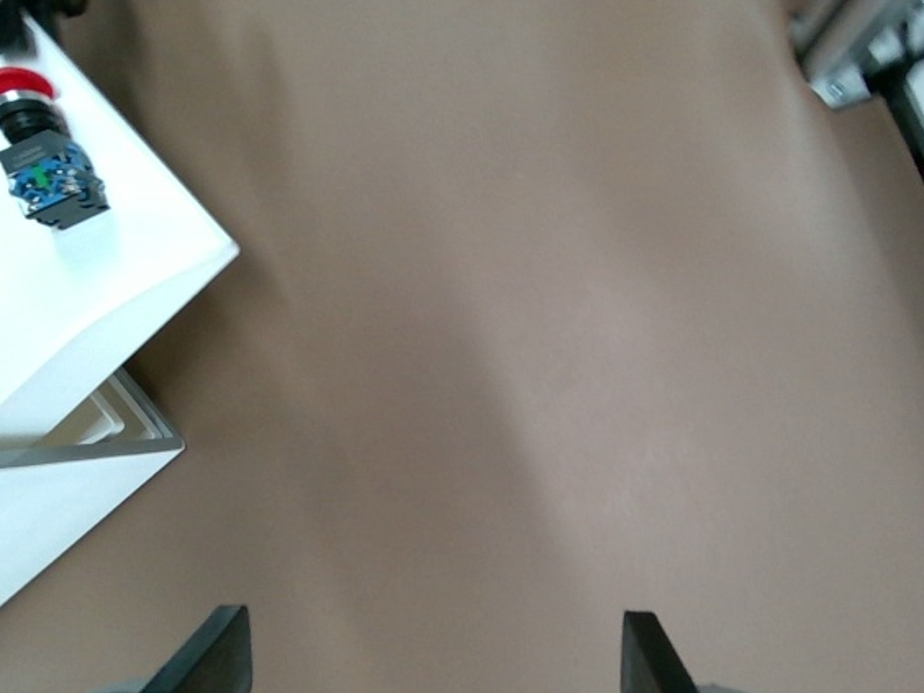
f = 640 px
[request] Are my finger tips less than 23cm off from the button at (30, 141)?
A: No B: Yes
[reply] A
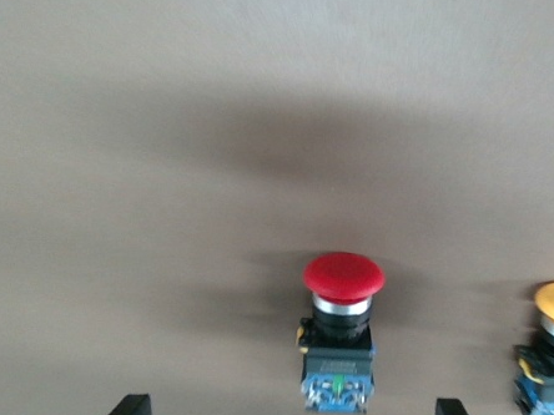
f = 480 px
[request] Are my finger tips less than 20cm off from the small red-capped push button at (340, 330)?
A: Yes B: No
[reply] A
